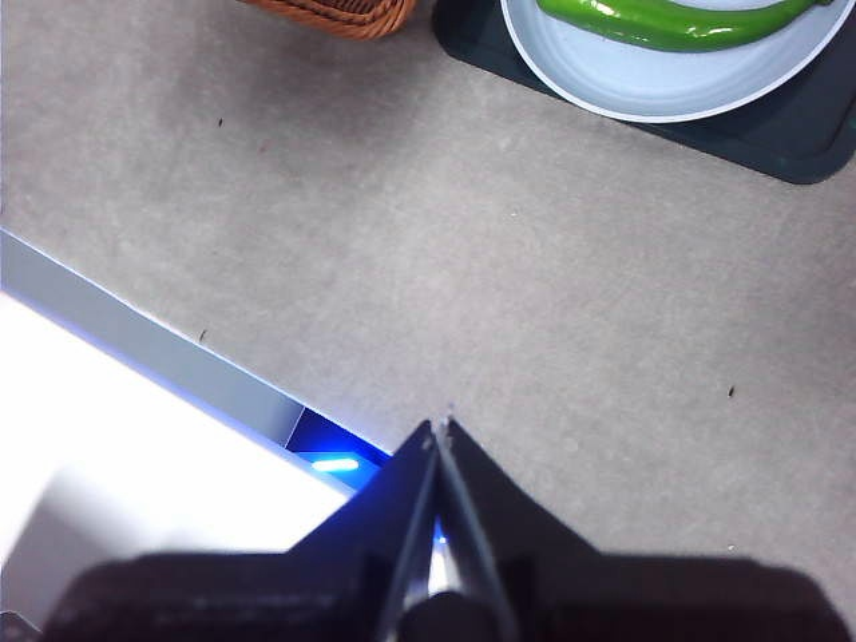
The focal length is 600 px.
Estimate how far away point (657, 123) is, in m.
0.360
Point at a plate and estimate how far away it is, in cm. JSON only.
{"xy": [622, 80], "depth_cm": 36.6}
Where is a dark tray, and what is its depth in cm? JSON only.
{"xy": [795, 134], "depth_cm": 34.0}
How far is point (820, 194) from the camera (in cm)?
33.6
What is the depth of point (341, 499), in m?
0.381
